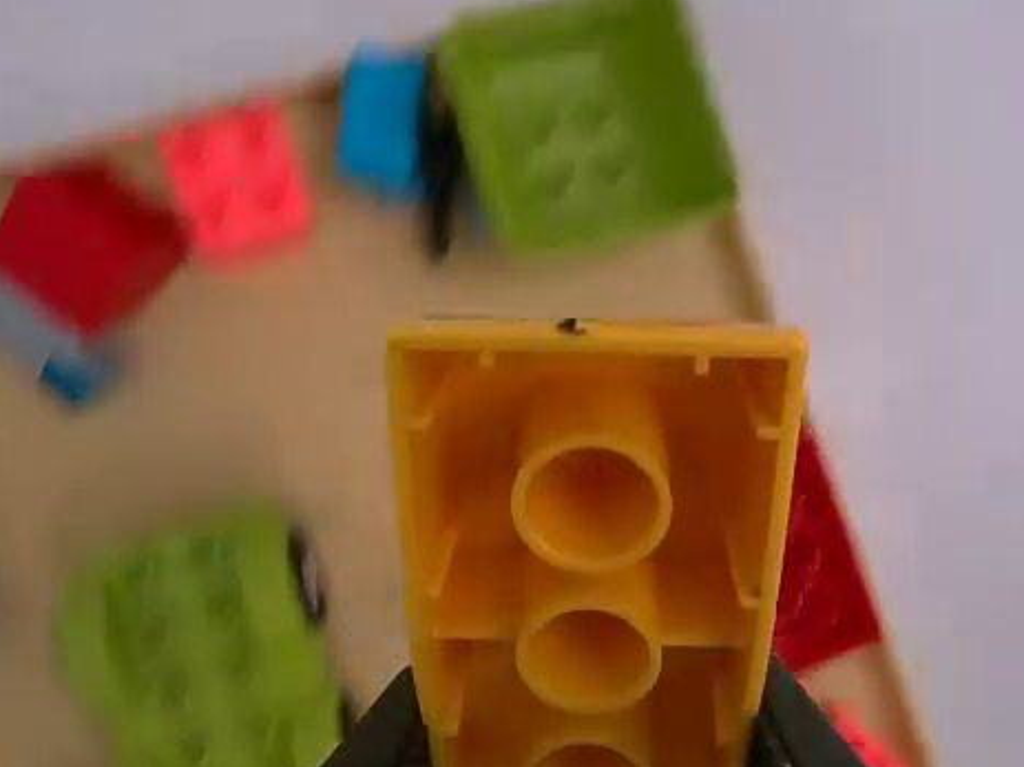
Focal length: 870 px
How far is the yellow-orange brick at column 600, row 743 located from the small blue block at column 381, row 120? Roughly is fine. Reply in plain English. Around 182 mm, point to point.
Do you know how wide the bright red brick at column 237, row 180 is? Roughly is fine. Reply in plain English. About 34 mm across.
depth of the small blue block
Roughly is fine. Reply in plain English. About 223 mm from the camera.
